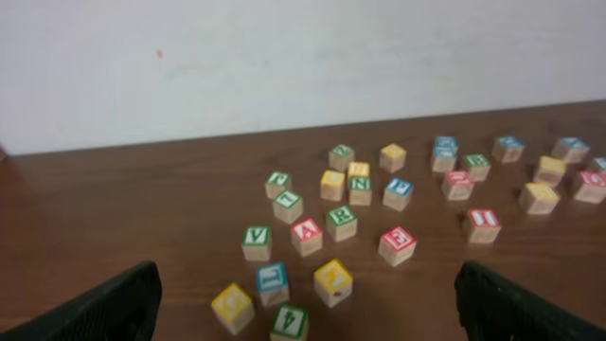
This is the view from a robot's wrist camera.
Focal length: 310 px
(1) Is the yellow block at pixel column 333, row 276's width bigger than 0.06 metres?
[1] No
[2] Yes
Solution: 1
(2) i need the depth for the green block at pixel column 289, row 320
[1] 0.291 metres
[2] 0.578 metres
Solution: 1
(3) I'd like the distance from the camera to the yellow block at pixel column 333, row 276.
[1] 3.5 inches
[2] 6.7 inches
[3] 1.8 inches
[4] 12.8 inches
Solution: 4
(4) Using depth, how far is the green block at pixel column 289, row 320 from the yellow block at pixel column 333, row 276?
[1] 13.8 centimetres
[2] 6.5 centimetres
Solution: 2
